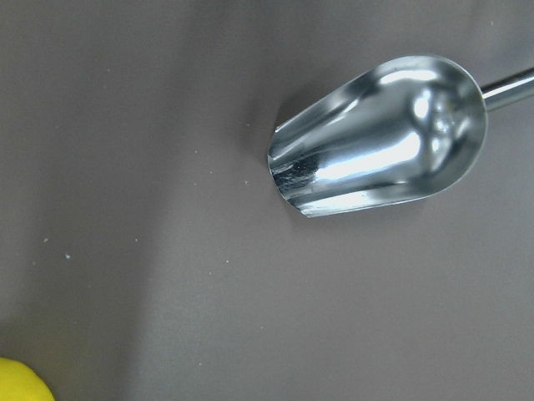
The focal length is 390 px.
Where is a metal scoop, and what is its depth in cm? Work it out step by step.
Position in the image: (395, 135)
Endpoints: (375, 67), (437, 191)
Size in the image = sqrt((437 - 375)**2 + (191 - 67)**2) = 139 px
Physical size ~ 9.4 cm
Depth = focal length * physical size / size in the image = 390 * 9.4 / 139 = 26.4 cm
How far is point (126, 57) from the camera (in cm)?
27.0
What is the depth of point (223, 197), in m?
0.290
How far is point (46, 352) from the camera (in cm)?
29.1
